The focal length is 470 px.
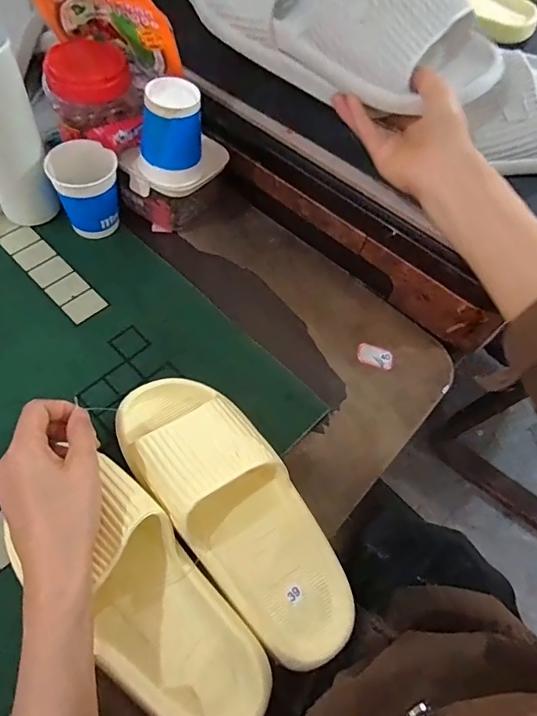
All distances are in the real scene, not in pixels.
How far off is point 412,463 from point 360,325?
30.17 inches

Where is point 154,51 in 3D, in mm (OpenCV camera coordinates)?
(-114, -305, 459)

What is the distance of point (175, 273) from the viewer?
515 mm

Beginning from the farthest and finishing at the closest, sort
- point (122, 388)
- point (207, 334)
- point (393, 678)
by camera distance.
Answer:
point (207, 334) > point (122, 388) > point (393, 678)

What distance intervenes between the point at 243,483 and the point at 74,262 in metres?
0.31

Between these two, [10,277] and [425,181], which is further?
[10,277]

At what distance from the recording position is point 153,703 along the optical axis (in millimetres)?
303

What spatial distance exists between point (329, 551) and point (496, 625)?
14.9cm

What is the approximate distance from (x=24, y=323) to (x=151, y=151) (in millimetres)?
215

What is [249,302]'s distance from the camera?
1.673ft

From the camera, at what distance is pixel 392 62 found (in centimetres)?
40.6

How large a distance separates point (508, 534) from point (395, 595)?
2.788 ft

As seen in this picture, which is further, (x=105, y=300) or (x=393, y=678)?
(x=105, y=300)

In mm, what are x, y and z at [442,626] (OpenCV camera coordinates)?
(142, 222, 402)

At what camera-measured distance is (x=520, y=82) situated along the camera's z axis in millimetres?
458

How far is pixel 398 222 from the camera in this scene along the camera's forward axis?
479mm

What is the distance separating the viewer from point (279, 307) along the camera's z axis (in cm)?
51.4

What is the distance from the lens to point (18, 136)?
17.30 inches

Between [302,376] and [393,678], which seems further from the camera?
[302,376]

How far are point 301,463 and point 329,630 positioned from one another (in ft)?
0.43

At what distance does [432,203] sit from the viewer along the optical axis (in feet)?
1.26

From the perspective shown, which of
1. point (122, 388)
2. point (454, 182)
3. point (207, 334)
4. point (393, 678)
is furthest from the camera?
point (207, 334)

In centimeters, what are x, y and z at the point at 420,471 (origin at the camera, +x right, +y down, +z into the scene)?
(36.7, 27.6, 117.9)
